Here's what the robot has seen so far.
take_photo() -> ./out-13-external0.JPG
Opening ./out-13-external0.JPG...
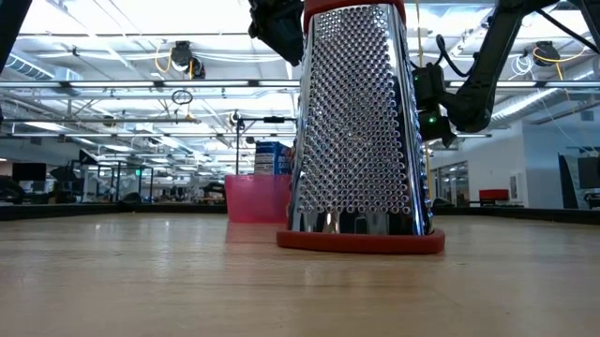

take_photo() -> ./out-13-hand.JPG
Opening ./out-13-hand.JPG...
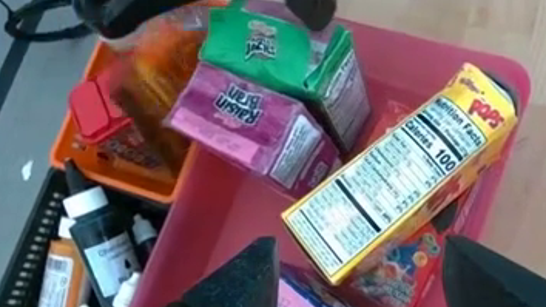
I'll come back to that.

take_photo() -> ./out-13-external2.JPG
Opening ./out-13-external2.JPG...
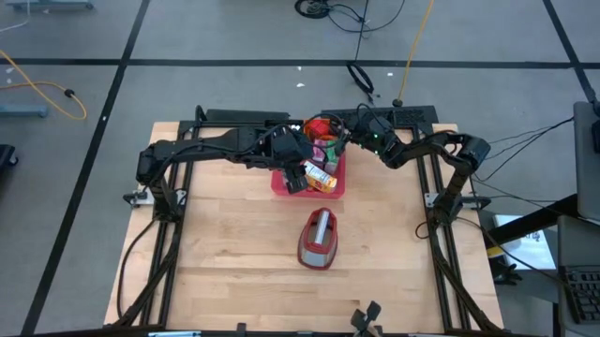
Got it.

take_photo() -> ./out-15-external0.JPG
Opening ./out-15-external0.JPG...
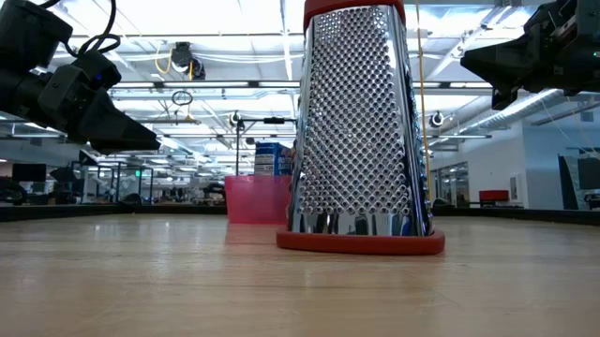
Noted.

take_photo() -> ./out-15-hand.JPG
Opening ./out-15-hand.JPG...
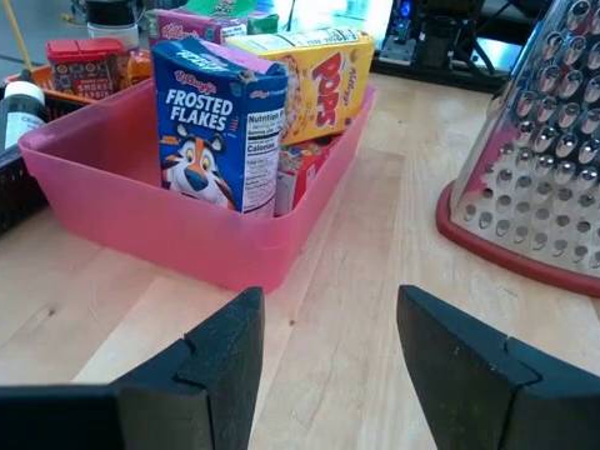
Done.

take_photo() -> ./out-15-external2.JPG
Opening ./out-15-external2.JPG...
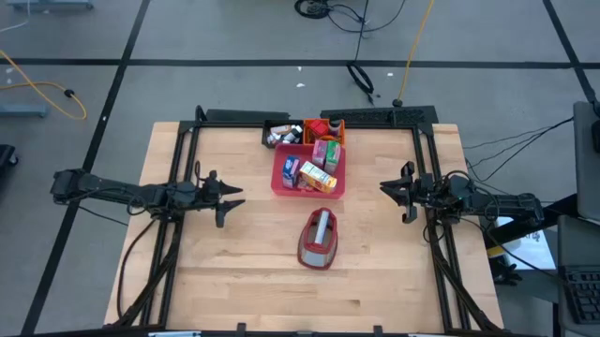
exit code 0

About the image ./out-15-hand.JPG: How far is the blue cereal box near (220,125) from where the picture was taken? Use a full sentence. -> Relative to the camera, the blue cereal box near (220,125) sits at a depth of 23.5cm.
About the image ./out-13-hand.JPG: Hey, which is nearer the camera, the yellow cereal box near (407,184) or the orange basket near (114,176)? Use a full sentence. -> In the comparison between the yellow cereal box near (407,184) and the orange basket near (114,176), the closer to the camera is the yellow cereal box.
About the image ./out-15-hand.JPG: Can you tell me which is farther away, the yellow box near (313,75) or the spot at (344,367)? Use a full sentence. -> Between the yellow box near (313,75) and the spot at (344,367), the more distant from the lens is the yellow box near (313,75).
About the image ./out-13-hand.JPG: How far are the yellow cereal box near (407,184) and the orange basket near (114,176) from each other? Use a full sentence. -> The distance from the yellow cereal box near (407,184) to the orange basket near (114,176) is 23.0cm.
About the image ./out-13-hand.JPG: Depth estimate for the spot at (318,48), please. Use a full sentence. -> The image puts the spot at (318,48) at a depth of 26.3cm.
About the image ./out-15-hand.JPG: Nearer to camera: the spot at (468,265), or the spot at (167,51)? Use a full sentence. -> The nearer to the camera, of the spot at (468,265) and the spot at (167,51), is the spot at (167,51).
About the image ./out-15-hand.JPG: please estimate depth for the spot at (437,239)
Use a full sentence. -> The range from the camera to the spot at (437,239) is 32.5cm.
